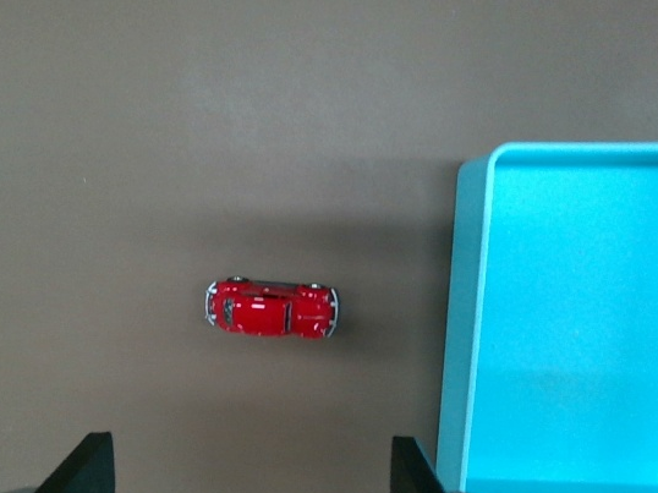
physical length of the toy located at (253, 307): 12cm
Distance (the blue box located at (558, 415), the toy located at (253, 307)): 30cm
